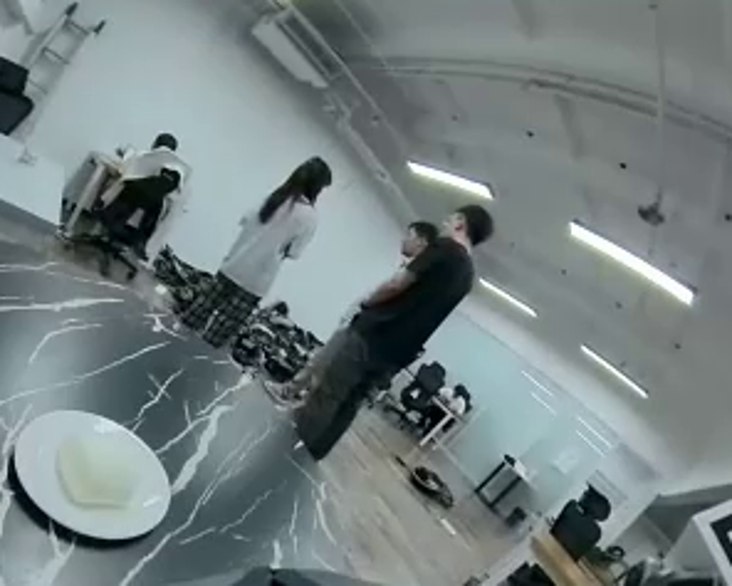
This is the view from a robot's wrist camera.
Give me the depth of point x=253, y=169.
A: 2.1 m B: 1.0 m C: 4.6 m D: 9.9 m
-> C
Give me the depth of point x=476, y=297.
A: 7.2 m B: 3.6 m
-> A
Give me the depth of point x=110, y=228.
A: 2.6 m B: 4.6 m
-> A
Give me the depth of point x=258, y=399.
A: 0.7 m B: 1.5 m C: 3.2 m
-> A
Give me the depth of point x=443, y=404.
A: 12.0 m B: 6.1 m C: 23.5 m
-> B
